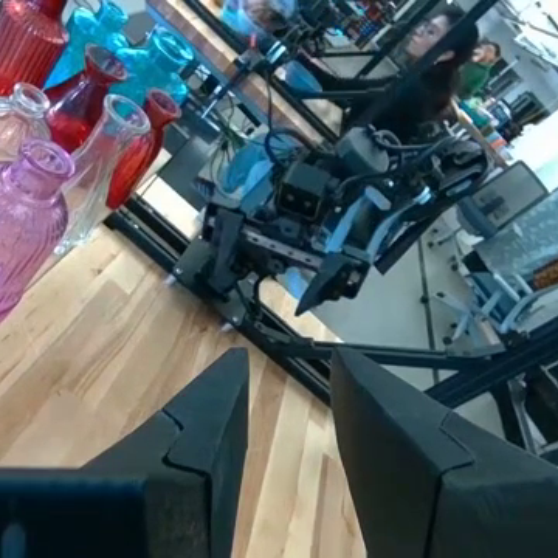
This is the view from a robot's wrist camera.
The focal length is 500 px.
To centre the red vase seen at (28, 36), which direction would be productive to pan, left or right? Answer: left
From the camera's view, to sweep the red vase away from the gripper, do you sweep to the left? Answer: yes
